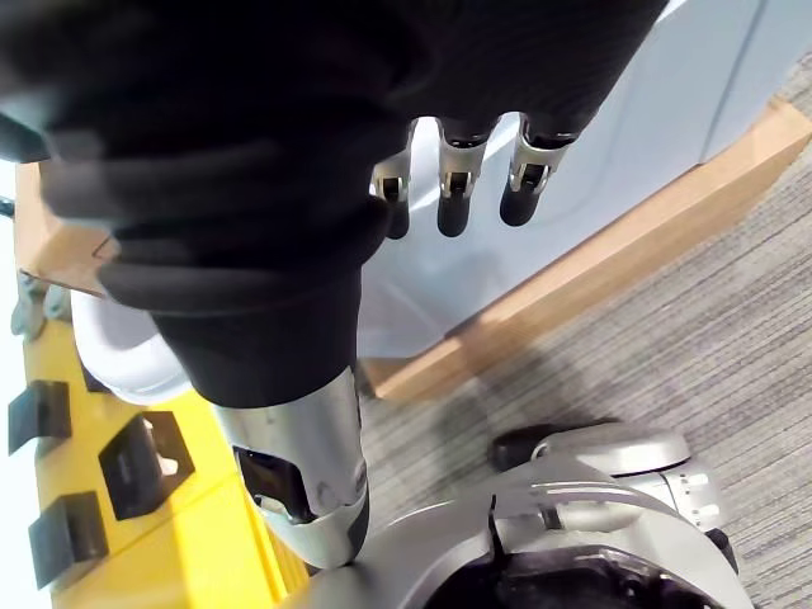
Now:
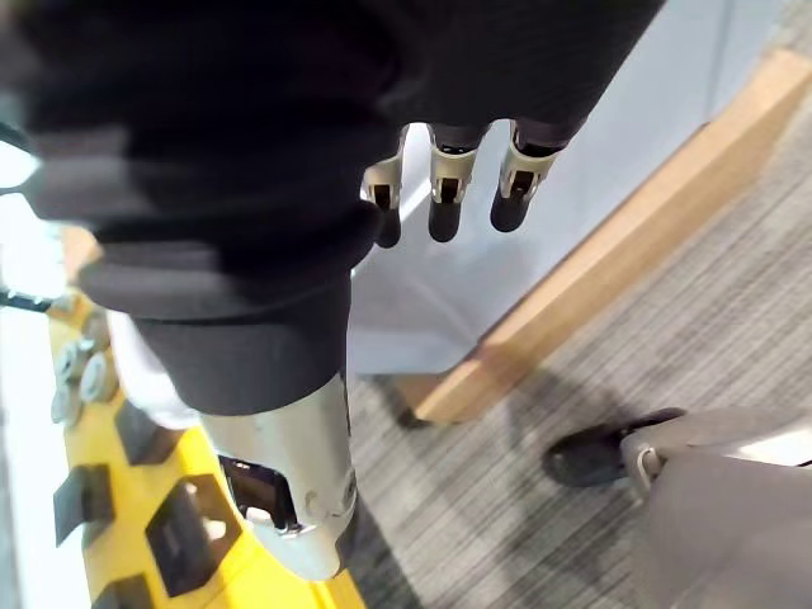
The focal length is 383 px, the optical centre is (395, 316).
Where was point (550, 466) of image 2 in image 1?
[493, 455]
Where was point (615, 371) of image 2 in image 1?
[570, 378]
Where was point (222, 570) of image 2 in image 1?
[171, 502]
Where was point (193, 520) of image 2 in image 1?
[147, 454]
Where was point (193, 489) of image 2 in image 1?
[150, 425]
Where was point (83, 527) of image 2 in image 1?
[37, 440]
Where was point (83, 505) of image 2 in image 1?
[39, 420]
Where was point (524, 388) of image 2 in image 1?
[483, 380]
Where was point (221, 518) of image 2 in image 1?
[175, 457]
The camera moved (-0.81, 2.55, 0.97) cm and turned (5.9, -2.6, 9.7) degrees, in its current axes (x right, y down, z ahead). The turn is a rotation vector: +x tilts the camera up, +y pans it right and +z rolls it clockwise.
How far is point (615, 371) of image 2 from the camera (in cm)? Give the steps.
In image 1: (570, 378)
Lens distortion: small
Corrected for the turn = (570, 378) rotated by (-5.9, 2.6, -9.7) degrees = (607, 388)
Disparity in y = 388 - 371 = 17 px
Pixels from centre = 388 - 316 = 72 px
Depth = (focal length * move down - pixels from centre * move ahead) / disparity = (383 * 2.55 - 72 * 0.97) / 17 = (976.65 - 69.84) / 17 = 906.81 / 17 = 53.3 cm
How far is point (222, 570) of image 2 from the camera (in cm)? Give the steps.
In image 1: (171, 502)
Lens distortion: small
Corrected for the turn = (171, 502) rotated by (-5.9, 2.6, -9.7) degrees = (219, 584)
Disparity in y = 584 - 570 = 14 px
Pixels from centre = 584 - 316 = 268 px
Depth = (focal length * move down - pixels from centre * move ahead) / disparity = (383 * 2.55 - 268 * 0.97) / 14 = (976.65 - 259.96) / 14 = 716.69 / 14 = 51.2 cm
